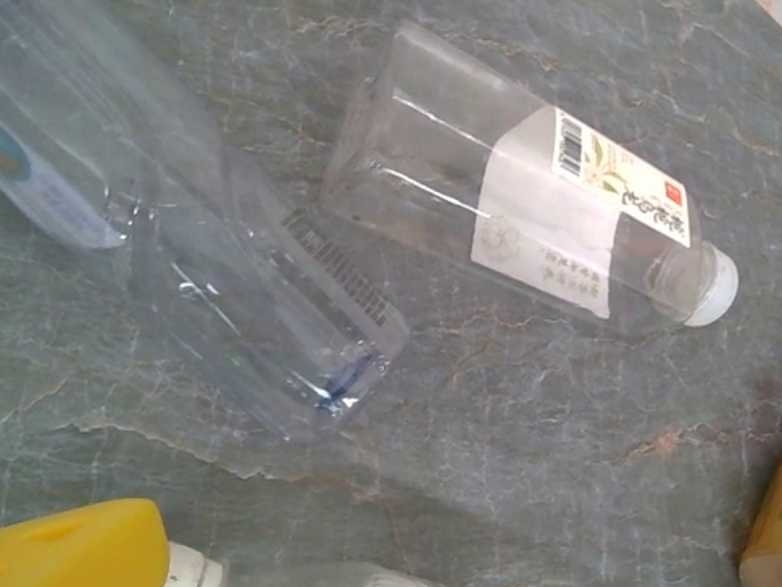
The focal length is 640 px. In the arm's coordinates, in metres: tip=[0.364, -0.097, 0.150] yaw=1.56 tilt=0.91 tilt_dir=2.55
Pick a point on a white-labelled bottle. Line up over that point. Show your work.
White-labelled bottle: at (455, 165)
Spot straight below the gripper: (239, 501)
Offset right in the picture ~ 0.051 m
Offset up in the picture ~ 0.113 m
Picture right, in the arm's axes = (cos(yaw), sin(yaw)) = (cos(1.56), sin(1.56)) = (0.011, 1.000)
Picture up, in the arm's axes = (-sin(yaw), cos(yaw)) = (-1.000, 0.011)
Move = offset right * picture right + offset up * picture up = 0.051 * (0.011, 1.000) + 0.113 * (-1.000, 0.011) = (-0.112, 0.052) m
Target = tip + move = (0.364, -0.097) + (-0.112, 0.052) = (0.252, -0.045) m
Length of the move = sqrt((-0.112)**2 + 0.052**2) = 0.123 m
Lined up to begin with (within 0.02 m)? 0.123 >= 0.02, so no
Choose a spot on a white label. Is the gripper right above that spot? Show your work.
White label: at (592, 162)
Spot straight below the gripper: (239, 501)
Offset right in the picture ~ 0.112 m
Offset up in the picture ~ 0.128 m
Picture right, in the arm's axes = (cos(yaw), sin(yaw)) = (cos(1.56), sin(1.56)) = (0.011, 1.000)
Picture up, in the arm's axes = (-sin(yaw), cos(yaw)) = (-1.000, 0.011)
Move = offset right * picture right + offset up * picture up = 0.112 * (0.011, 1.000) + 0.128 * (-1.000, 0.011) = (-0.127, 0.113) m
Target = tip + move = (0.364, -0.097) + (-0.127, 0.113) = (0.237, 0.016) m
Length of the move = sqrt((-0.127)**2 + 0.113**2) = 0.170 m
Lined up (within 0.02 m)? 0.170 >= 0.02, so no
